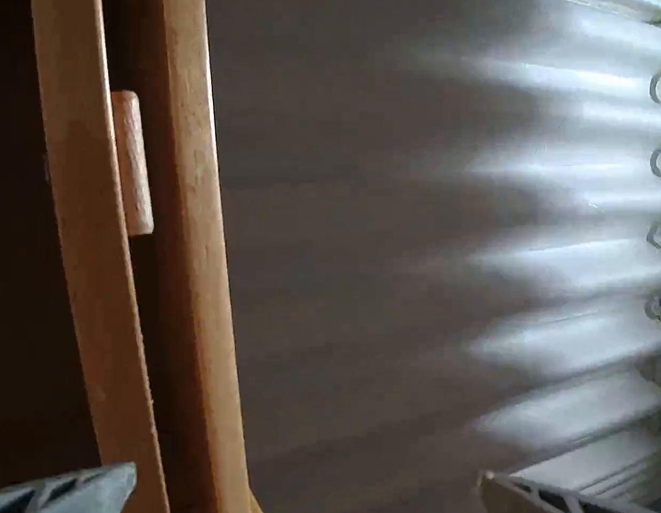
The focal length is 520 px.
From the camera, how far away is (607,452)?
158.2cm

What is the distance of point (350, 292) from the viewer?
3.839 feet

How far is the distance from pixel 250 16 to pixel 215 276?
3.184ft

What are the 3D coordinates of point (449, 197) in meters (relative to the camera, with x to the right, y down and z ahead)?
(0.286, -0.146, 1.267)

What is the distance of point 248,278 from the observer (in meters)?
1.060

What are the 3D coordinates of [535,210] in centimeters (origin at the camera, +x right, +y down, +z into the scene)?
(54.1, -12.8, 138.1)

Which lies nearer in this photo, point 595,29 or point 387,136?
point 387,136

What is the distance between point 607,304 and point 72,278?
1.724 m

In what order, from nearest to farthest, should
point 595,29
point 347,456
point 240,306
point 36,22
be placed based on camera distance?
point 36,22
point 240,306
point 347,456
point 595,29

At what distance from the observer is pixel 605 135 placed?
58.27 inches

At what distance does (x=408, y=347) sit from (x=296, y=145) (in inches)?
21.24

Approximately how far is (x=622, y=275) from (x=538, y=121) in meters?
0.558

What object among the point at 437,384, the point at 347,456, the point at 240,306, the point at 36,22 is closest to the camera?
the point at 36,22

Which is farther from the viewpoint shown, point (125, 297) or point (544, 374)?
point (544, 374)

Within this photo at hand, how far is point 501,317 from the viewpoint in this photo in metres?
1.367

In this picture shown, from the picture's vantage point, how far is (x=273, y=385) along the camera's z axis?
1076mm

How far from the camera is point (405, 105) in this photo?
1.193 m

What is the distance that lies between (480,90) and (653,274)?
86.1 cm

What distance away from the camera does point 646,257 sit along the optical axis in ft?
5.268

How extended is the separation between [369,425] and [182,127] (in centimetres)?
110.9

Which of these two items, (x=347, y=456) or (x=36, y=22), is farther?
(x=347, y=456)

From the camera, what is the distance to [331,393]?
1140 millimetres

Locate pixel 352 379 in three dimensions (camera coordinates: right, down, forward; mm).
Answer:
(53, 276, 1169)
